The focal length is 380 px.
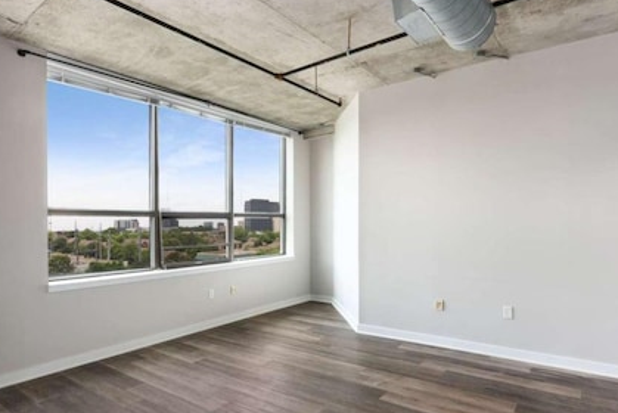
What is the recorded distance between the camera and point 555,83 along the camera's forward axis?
3.69 meters

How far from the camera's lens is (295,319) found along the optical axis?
5.18m

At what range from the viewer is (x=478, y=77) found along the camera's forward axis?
4048mm

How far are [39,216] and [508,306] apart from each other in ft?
14.5

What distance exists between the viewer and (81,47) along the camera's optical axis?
326cm

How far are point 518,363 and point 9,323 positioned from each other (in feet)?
14.8

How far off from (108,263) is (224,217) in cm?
173

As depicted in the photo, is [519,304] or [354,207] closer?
[519,304]

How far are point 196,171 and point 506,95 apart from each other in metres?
3.58

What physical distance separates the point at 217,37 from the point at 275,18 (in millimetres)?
565

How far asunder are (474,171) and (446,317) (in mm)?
1553

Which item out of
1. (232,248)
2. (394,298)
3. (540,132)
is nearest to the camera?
(540,132)

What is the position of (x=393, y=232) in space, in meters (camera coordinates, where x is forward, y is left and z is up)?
(4.50, -0.95, -0.31)

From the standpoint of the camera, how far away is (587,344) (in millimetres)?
3468

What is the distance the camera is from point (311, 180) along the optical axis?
21.5ft

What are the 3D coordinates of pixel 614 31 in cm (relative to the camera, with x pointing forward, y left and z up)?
(345, -254, 145)

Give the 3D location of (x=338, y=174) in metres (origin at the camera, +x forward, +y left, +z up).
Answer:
(5.73, -0.41, 0.45)

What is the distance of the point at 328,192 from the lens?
250 inches

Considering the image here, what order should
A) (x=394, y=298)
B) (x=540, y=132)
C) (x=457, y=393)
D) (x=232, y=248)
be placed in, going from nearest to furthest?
(x=457, y=393) < (x=540, y=132) < (x=394, y=298) < (x=232, y=248)

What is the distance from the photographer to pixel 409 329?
433 centimetres

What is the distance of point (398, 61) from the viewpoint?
3.90 metres

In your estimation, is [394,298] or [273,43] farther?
[394,298]

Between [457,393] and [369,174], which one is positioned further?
[369,174]
